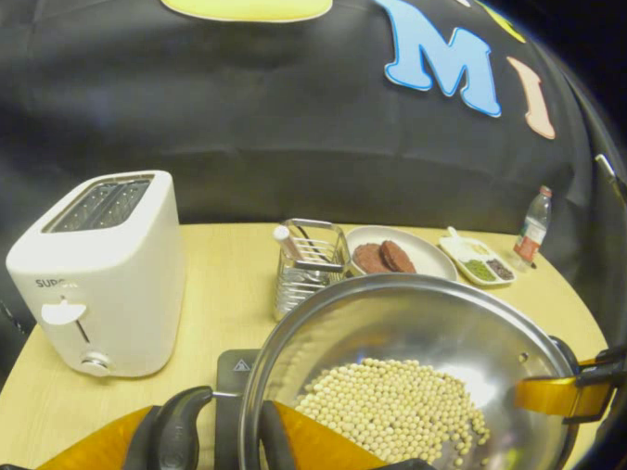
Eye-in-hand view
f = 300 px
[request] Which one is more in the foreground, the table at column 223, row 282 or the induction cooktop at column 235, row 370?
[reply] The induction cooktop
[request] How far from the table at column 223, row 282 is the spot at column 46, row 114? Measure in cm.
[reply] 46.3 centimeters
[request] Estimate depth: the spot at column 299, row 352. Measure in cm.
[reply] 19.5 centimeters
